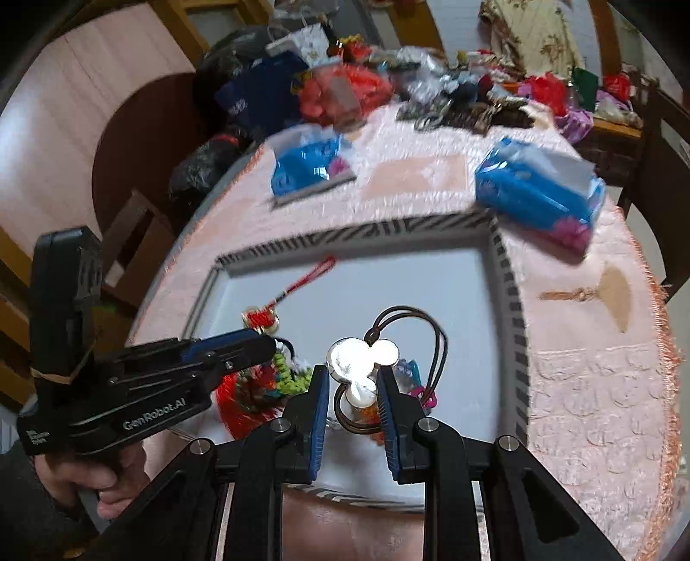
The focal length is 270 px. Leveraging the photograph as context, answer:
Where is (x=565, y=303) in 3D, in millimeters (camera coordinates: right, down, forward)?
(182, -3, 166)

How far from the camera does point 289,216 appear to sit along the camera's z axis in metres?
0.37

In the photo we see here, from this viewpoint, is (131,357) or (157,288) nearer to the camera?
(131,357)

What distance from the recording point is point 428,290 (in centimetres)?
22.1

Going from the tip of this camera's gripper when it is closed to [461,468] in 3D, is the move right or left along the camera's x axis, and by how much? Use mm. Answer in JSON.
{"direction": "right", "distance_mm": 29}

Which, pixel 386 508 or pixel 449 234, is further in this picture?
pixel 449 234

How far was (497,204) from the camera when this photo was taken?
223 millimetres

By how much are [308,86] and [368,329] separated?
0.64 meters

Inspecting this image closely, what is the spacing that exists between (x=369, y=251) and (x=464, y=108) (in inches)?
13.89

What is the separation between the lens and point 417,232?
0.24 m

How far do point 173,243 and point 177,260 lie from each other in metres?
0.47

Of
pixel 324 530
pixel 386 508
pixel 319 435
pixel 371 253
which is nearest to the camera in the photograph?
pixel 319 435

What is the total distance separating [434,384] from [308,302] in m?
0.14

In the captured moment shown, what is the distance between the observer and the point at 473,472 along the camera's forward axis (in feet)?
0.20

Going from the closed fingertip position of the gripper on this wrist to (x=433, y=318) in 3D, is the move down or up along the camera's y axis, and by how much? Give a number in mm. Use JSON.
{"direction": "up", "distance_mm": 27}

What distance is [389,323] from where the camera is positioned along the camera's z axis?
0.721 ft

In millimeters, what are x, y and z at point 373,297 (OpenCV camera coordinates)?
(24, -8, 239)

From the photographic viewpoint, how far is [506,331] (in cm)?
17.0

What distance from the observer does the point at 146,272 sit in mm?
713

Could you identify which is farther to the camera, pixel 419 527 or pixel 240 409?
pixel 240 409

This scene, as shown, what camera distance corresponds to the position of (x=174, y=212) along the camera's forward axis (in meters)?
0.81

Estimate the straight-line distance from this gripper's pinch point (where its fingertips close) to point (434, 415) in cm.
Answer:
8.2

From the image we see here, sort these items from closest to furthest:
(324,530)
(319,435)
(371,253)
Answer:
(319,435), (324,530), (371,253)

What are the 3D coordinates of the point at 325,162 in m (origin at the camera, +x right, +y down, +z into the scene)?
(-0.031, -0.211, 0.351)

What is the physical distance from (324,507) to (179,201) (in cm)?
92.5

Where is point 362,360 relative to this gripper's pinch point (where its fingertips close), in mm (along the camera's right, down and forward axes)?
(7, -10, 1)

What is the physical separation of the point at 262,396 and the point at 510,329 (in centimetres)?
21.3
